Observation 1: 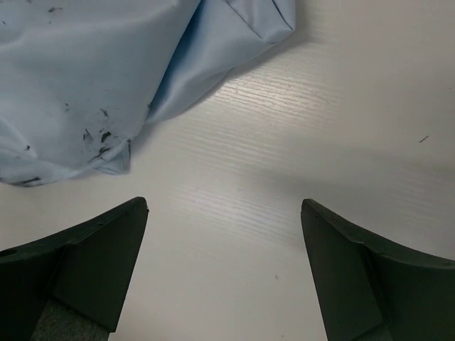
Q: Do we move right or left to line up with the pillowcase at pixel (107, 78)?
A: left
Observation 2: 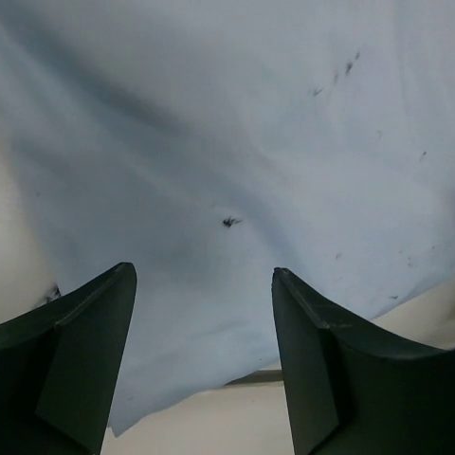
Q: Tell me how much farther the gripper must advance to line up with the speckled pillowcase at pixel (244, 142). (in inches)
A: about 4.3 in
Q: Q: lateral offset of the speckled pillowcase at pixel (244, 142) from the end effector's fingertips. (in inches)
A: right by 0.9 in
